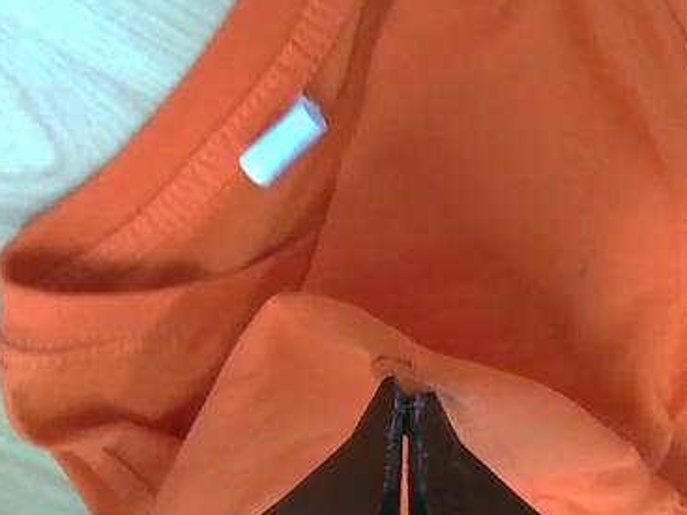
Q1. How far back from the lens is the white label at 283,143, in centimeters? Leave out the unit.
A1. 20.3

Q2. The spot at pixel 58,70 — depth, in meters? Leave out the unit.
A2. 0.205

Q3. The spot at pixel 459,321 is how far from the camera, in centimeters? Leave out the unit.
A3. 24.6

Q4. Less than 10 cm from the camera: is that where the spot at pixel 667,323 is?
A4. no

